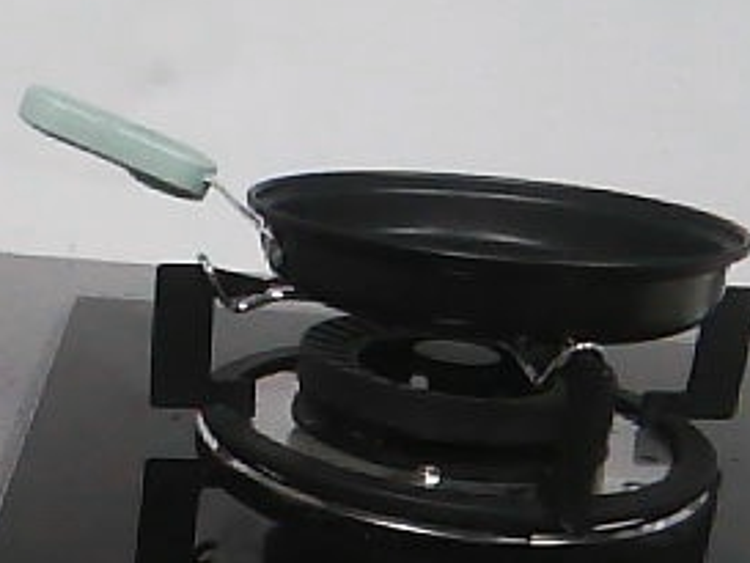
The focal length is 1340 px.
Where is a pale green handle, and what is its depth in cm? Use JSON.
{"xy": [116, 141], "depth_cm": 38.8}
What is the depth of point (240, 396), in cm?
46.1
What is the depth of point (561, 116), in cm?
72.2
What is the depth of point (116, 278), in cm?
70.3
